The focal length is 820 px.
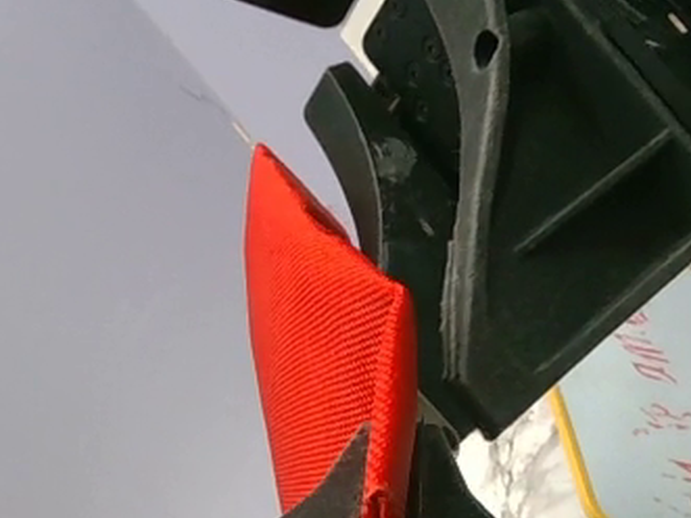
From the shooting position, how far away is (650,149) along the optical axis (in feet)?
0.575

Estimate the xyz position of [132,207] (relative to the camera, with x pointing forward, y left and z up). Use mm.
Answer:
(861, 212, 49)

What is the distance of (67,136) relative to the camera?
82.9 centimetres

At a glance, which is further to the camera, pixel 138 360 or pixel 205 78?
pixel 205 78

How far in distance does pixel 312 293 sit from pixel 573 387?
1.035ft

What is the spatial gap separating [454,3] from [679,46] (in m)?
0.076

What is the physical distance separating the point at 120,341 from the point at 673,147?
2.286ft

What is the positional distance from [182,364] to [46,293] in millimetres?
153

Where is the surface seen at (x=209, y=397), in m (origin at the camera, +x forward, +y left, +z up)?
(0.865, 0.140, -0.146)

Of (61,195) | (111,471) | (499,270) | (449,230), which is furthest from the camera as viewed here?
(61,195)

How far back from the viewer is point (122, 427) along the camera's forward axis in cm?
77.6

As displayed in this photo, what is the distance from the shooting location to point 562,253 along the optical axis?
16.6 centimetres

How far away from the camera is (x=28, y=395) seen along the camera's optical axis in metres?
0.719

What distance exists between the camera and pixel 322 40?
0.908 metres

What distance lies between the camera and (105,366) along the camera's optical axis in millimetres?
782

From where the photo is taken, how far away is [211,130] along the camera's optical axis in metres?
0.982

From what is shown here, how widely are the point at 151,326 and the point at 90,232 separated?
0.106m

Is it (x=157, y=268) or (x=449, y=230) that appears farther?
(x=157, y=268)

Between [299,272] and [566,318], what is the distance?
6.1 centimetres

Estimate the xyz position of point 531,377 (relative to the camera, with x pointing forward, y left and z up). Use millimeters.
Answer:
(152, -35, -22)

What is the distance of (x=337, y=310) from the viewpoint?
0.541ft

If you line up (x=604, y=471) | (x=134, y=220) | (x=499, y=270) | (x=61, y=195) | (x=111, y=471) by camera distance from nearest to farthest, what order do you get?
(x=499, y=270) → (x=604, y=471) → (x=111, y=471) → (x=61, y=195) → (x=134, y=220)

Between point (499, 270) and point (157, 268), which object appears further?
point (157, 268)
